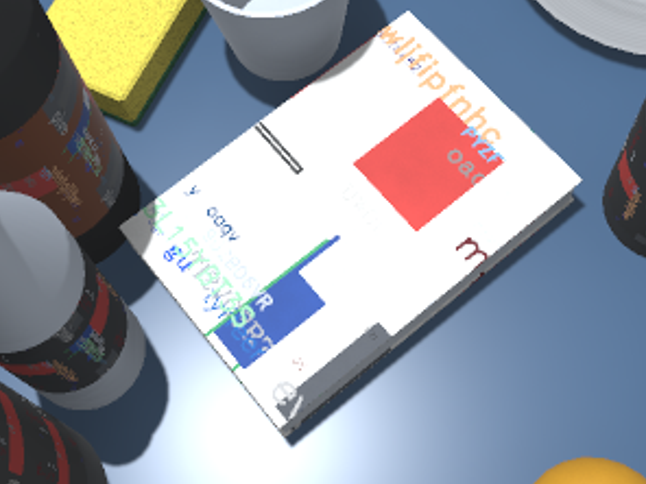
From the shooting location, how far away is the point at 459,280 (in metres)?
0.51

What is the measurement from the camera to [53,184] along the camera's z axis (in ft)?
1.53

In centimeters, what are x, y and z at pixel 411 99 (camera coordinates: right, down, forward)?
(4.6, -7.4, 54.8)

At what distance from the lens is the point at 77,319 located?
1.418 feet

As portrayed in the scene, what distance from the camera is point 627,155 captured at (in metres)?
0.49

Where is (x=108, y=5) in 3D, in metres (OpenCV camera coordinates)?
(-0.117, -0.129, 0.571)

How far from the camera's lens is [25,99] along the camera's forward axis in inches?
16.00

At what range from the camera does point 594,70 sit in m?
0.58

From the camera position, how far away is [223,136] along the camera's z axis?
1.893 ft

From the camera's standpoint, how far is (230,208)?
1.750 feet

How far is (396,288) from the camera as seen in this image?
51.4 centimetres
